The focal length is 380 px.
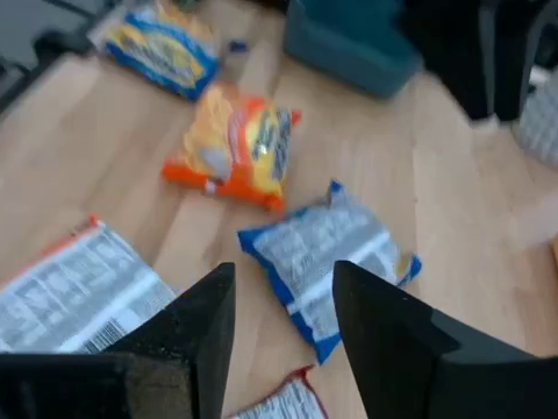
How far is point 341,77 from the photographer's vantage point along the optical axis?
0.509m

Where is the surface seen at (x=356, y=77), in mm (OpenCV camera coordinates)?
(99, -172, 500)

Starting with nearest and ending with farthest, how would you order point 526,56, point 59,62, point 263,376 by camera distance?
point 526,56 → point 263,376 → point 59,62

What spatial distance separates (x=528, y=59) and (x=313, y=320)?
0.214m

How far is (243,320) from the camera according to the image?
0.285m

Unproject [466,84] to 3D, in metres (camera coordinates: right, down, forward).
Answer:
(0.104, -0.070, 0.218)

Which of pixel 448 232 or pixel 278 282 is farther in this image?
pixel 448 232

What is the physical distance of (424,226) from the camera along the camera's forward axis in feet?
1.350

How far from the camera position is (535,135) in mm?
562

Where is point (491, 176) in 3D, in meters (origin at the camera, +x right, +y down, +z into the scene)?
(0.271, -0.043, 0.506)

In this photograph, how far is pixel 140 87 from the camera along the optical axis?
1.300ft

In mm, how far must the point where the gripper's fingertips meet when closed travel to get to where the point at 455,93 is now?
174

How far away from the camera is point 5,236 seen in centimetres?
25.9

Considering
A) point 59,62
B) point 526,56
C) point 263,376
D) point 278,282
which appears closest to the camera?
point 526,56

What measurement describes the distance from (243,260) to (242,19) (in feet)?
1.303

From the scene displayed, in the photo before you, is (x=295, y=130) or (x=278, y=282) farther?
(x=295, y=130)

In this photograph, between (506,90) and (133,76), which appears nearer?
(506,90)

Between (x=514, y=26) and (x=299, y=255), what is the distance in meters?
0.197

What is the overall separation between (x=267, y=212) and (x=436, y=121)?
12.75 inches

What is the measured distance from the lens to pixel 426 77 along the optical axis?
615mm

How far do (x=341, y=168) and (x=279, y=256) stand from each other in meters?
0.172

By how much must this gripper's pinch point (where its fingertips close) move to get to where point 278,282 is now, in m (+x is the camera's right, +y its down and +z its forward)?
(-0.002, 0.036, 0.179)

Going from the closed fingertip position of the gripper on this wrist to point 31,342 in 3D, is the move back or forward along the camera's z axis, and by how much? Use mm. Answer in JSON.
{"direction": "forward", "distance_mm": 93}

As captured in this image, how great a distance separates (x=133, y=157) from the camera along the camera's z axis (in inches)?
13.36

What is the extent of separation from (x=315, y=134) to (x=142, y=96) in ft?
0.647

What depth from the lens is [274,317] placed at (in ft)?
0.966

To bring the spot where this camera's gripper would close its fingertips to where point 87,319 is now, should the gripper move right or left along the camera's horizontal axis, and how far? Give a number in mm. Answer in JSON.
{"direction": "left", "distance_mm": 118}
